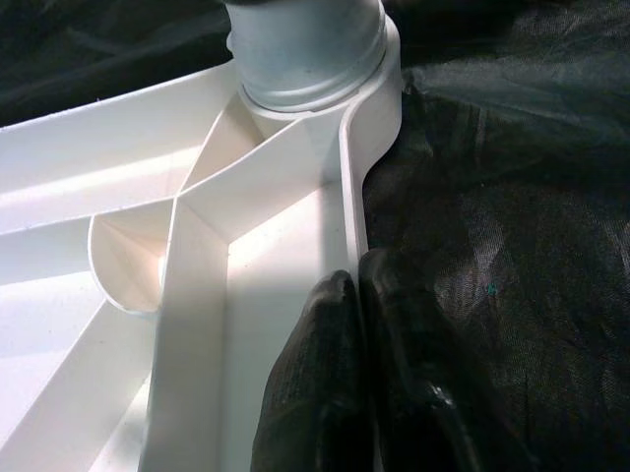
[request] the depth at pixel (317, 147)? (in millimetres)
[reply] 136 millimetres.
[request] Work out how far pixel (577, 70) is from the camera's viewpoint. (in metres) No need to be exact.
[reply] 0.15 metres.
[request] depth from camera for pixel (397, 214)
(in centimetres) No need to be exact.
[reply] 15 centimetres.
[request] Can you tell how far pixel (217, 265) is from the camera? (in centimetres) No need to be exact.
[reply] 15 centimetres.
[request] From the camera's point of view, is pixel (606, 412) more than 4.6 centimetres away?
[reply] Yes.
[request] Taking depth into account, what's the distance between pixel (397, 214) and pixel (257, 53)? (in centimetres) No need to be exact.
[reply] 7 centimetres.
